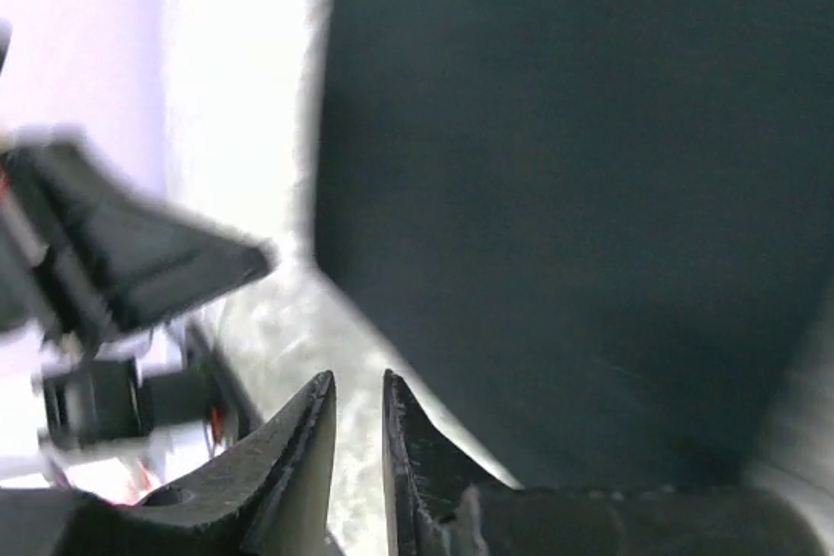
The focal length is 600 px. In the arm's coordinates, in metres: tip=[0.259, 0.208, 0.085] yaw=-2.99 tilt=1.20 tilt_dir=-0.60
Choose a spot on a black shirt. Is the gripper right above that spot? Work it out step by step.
Black shirt: pixel (582, 194)
Where the gripper would land: (556, 354)
Gap right in the picture: about 0.008 m
Gap up in the picture: about 0.047 m
Picture right, in the arm's axes = (cos(yaw), sin(yaw)) = (cos(-2.99), sin(-2.99)) = (-0.989, -0.151)
Picture up, in the arm's axes = (-sin(yaw), cos(yaw)) = (0.151, -0.989)
Move = gap right * picture right + gap up * picture up = 0.008 * (-0.989, -0.151) + 0.047 * (0.151, -0.989) = (-0.001, -0.048) m
New position = tip + move = (0.259, 0.208) + (-0.001, -0.048) = (0.258, 0.160) m
Distance to move = sqrt((-0.001)^2 + (-0.048)^2) = 0.048 m
Lined up (within 0.02 m)? 0.048 >= 0.02, so no
